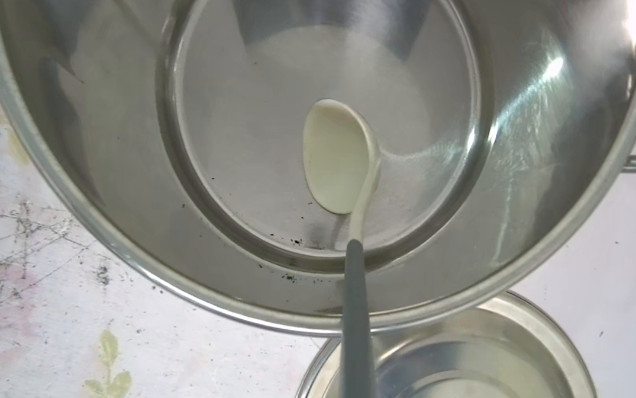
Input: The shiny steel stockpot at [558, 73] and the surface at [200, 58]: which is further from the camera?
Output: The surface at [200, 58].
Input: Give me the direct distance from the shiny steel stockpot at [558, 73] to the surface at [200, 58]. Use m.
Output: ~0.249 m.
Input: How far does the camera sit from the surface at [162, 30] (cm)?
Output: ~30.8 cm.
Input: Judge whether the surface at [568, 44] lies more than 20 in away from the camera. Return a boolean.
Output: False
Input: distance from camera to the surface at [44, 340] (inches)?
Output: ~12.6 in.
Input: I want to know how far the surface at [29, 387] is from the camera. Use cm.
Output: ~31.8 cm.
